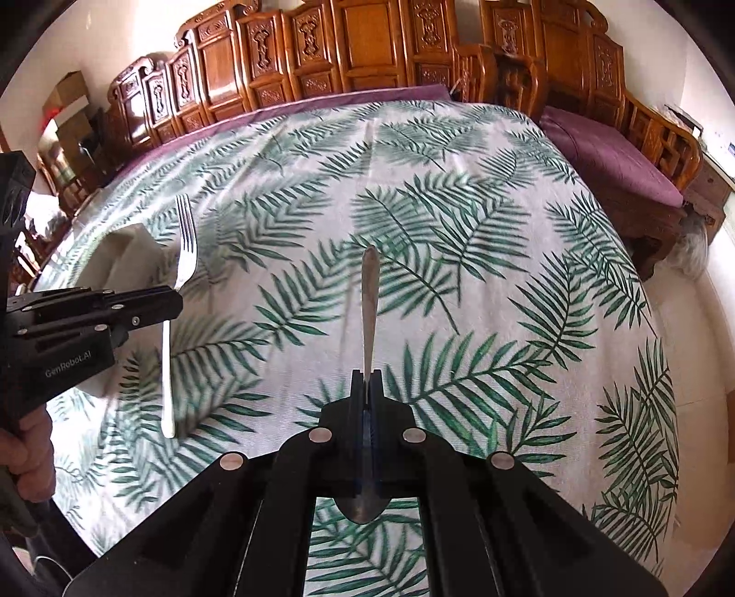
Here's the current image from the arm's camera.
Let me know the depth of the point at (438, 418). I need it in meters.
0.16 meters.
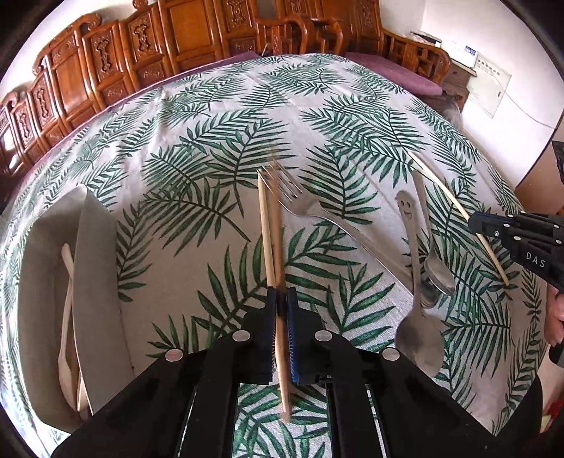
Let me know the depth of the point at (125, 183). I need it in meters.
0.20 meters.
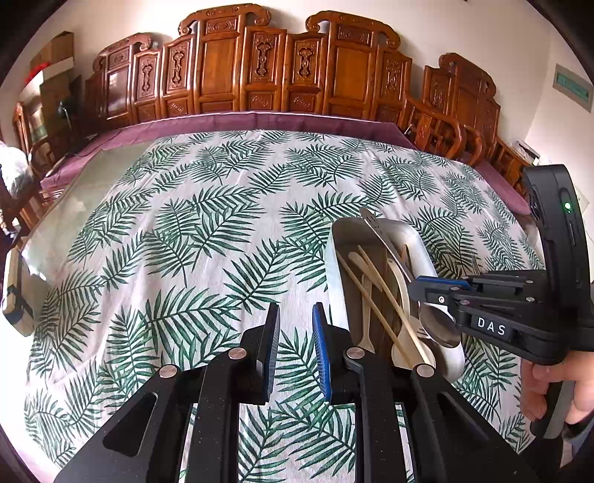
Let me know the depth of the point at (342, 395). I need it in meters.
0.07 meters.
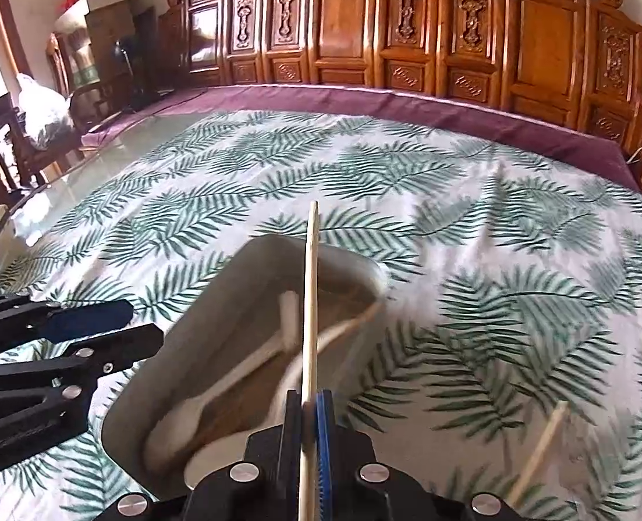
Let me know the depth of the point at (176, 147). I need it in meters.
0.63 meters.
